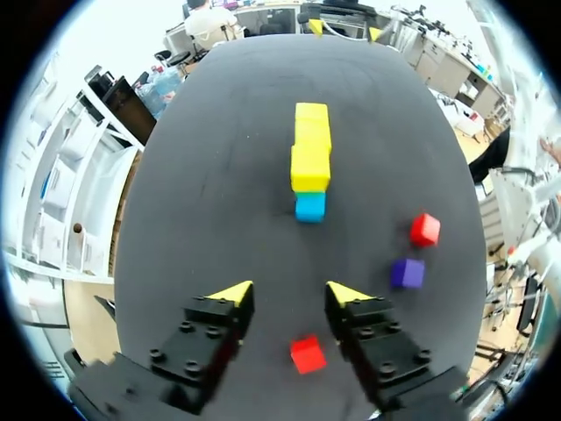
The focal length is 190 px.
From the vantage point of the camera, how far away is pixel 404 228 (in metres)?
0.214

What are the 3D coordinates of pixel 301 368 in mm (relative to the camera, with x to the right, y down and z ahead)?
(14, 164, 146)

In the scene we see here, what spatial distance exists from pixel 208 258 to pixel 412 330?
292 millimetres

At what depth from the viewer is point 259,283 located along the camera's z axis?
0.204m

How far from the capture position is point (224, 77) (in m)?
0.334

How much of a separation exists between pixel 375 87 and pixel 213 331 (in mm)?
466

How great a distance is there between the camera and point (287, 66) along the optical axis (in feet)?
1.093

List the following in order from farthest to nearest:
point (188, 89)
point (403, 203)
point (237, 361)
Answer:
point (188, 89) → point (403, 203) → point (237, 361)

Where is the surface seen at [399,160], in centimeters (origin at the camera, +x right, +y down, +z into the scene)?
(17.3, -8.4, 24.4)

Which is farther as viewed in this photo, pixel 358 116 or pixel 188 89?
pixel 188 89

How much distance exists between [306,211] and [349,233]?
0.208 feet

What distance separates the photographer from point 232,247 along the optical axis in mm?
218

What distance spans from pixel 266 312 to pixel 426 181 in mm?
299

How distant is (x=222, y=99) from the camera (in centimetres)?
30.4

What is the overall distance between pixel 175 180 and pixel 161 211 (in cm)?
5.5

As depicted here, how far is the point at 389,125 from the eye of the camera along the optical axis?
0.266 m

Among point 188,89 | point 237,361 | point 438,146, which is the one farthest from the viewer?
point 188,89

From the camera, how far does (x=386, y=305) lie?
0.073 m

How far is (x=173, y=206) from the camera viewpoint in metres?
0.239

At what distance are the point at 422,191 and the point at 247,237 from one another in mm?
264

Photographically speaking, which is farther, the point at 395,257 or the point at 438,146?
the point at 438,146

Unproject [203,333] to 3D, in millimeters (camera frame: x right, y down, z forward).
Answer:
(-36, 51, 61)

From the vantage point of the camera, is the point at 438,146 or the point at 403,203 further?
the point at 438,146
